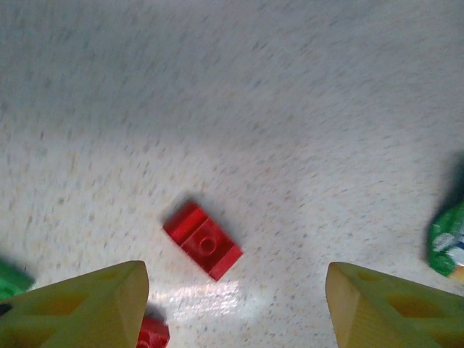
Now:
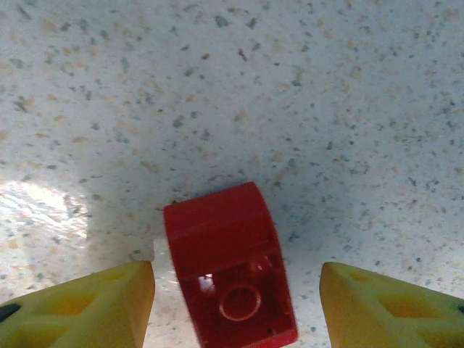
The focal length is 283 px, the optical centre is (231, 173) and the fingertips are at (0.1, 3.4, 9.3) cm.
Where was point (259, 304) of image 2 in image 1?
[215, 244]
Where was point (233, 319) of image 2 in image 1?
[207, 254]
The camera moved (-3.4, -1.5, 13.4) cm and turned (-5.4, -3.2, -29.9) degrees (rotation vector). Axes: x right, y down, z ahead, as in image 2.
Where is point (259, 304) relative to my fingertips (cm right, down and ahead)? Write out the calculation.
Match in image 1: (215, 244)
Lens distortion: small
Corrected for the turn = (215, 244) rotated by (5.4, 3.2, 29.9) degrees = (204, 204)
Parallax in y = 204 - 304 = -100 px
Pixels from centre = 204 - 173 = 31 px
Depth = (focal length × move down - pixels from centre × move ahead) / parallax = (283 × (-1.5) - 31 × 13.4) / (-100) = (-424.5 - 415.4) / (-100) = -839.9 / (-100) = 8.4 cm
Right of the camera = (x - centre x) × depth / focal length = (259 - 231) × 8.4 / 283 = 0.8 cm
Down from the camera = (y - centre y) × depth / focal length = (304 - 173) × 8.4 / 283 = 3.9 cm
Offset = (right, down, depth) - fingertips = (0.8, 3.9, 8.4) - (0.1, 3.4, 9.3) = (0.7, 0.5, -0.9) cm
Between the fingers? yes
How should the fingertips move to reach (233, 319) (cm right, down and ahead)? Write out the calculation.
Match in image 1: (207, 254)
Lens distortion: small
Corrected for the turn = (207, 254) rotated by (5.4, 3.2, 29.9) degrees = (193, 209)
Parallax in y = 209 - 319 = -110 px
Pixels from centre = 209 - 173 = 36 px
Depth = (focal length × move down - pixels from centre × move ahead) / parallax = (283 × (-1.5) - 36 × 13.4) / (-110) = (-424.5 - 482.4) / (-110) = -906.9 / (-110) = 8.2 cm
Right of the camera = (x - centre x) × depth / focal length = (233 - 231) × 8.2 / 283 = 0.1 cm
Down from the camera = (y - centre y) × depth / focal length = (319 - 173) × 8.2 / 283 = 4.2 cm
Offset = (right, down, depth) - fingertips = (0.1, 4.2, 8.2) - (0.1, 3.4, 9.3) = (0.0, 0.8, -1.1) cm
Between the fingers? yes
